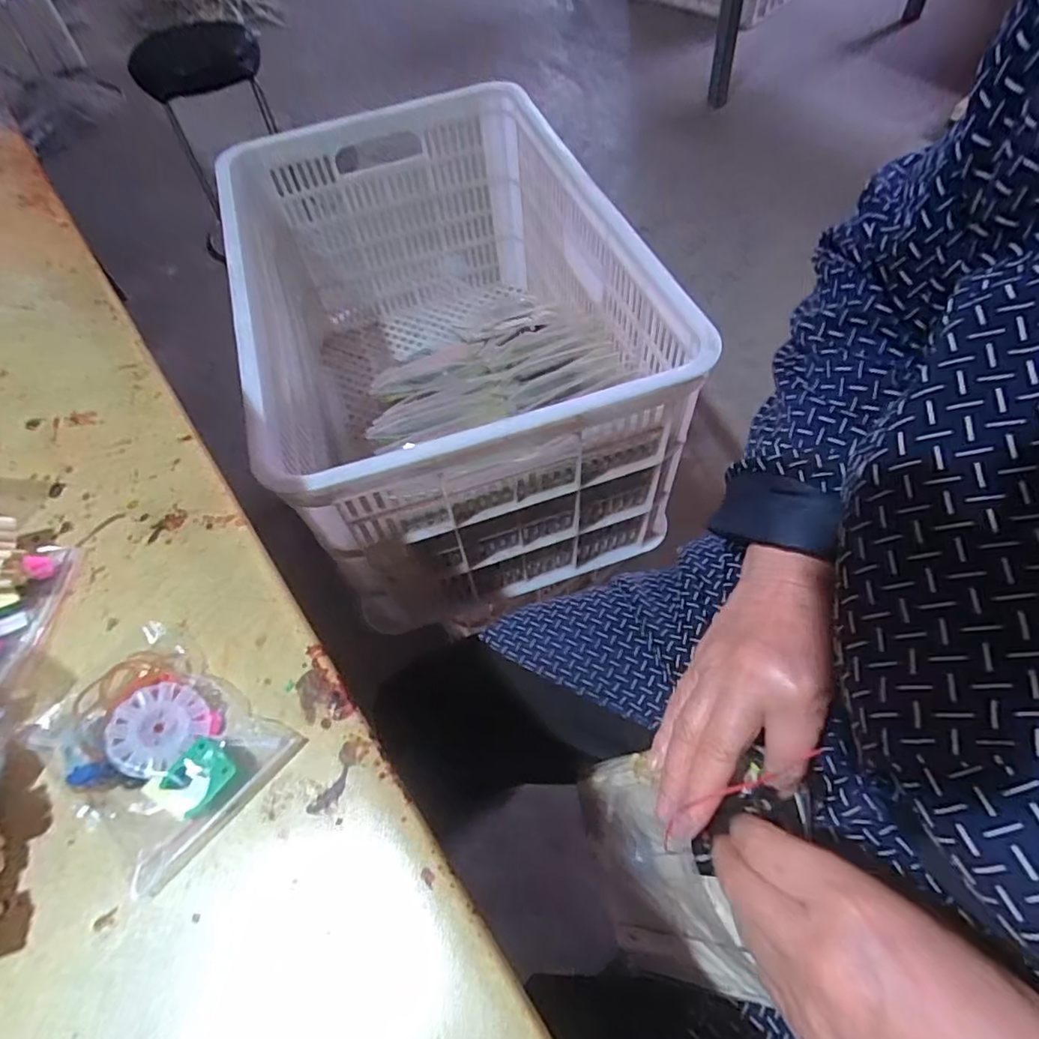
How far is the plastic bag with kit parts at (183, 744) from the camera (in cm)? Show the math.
Edges: (133, 897), (300, 732)
Real span ≈ 10.6 cm
Apparent span = √((300 - 133)² + (897 - 732)²) = 235 px
Focal length ≈ 590 px
Depth = focal length · real span / apparent span = 590 · 10.6 / 235 = 26.6 cm
